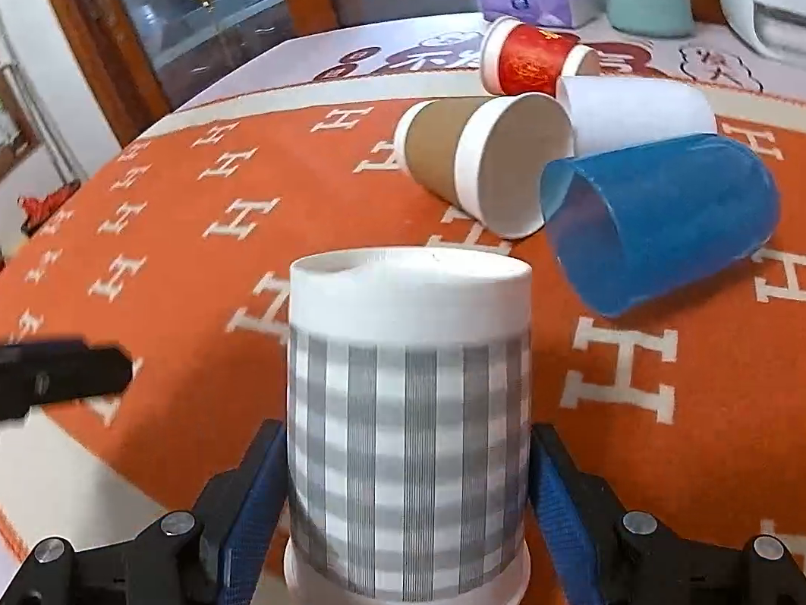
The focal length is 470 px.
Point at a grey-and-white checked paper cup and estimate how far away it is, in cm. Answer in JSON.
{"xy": [407, 451], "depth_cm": 8.3}
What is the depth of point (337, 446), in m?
0.087
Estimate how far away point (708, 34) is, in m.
0.435
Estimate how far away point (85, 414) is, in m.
0.223
